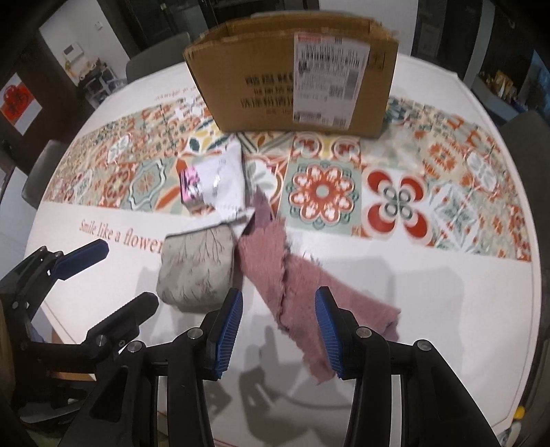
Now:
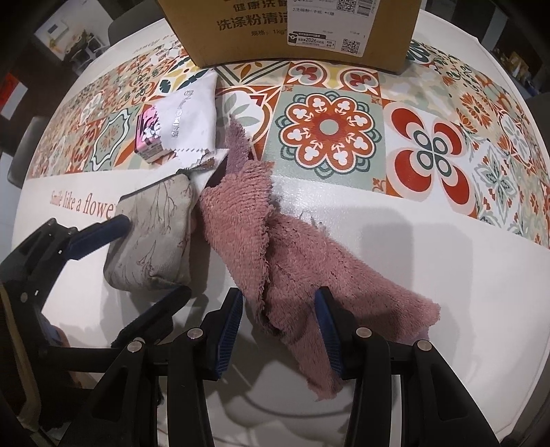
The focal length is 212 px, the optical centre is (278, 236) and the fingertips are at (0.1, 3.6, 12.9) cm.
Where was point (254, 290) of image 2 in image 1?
[274, 302]
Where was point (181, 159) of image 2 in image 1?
[220, 212]
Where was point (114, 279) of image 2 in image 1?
[170, 296]
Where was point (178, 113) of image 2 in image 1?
[216, 178]
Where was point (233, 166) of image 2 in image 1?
[261, 222]
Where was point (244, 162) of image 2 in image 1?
[268, 220]
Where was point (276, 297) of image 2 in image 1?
[288, 308]
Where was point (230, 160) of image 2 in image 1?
[258, 218]
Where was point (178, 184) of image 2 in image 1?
[223, 232]
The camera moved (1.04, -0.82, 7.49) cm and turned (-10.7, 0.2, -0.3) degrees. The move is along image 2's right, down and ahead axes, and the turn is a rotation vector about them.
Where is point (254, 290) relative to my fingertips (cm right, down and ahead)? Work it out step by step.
Same point in image 1: (274, 302)
Lens distortion: small
Without the rotation = (274, 302) rotated by (10.7, -0.2, 0.3) degrees = (273, 260)
Parallax in y = 260 − 290 = -30 px
Pixels from centre = 260 − 236 = 24 px
Depth = (focal length × move down − pixels from centre × move ahead) ÷ parallax = (212 × (-0.82) − 24 × 7.49) ÷ (-30) = (-173.84 − 179.76) ÷ (-30) = -353.6 ÷ (-30) = 11.8 cm
Right of the camera = (x − centre x) × depth ÷ focal length = (254 − 278) × 11.8 ÷ 212 = -1.3 cm
Down from the camera = (y − centre y) × depth ÷ focal length = (290 − 236) × 11.8 ÷ 212 = 3.0 cm
From the fingertips = (right, down, depth) − fingertips = (-1.3, 3.0, 11.8) − (0.1, 3.6, 12.9) = (-1.4, -0.6, -1.1) cm
Would the fingertips close on that exact spot? yes
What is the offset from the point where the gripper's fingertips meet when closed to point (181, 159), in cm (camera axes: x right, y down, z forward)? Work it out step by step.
Same point in image 1: (220, 212)
Lens distortion: too large to triangulate
Depth by eye ≈ 14.5 cm
Right of the camera ≈ -7.5 cm
Down from the camera ≈ -6.1 cm
From the fingertips = (right, down, depth) − fingertips = (-7.5, -6.1, 14.5) − (0.1, 3.6, 12.9) = (-7.6, -9.7, 1.6) cm
Would the fingertips close on that exact spot? no
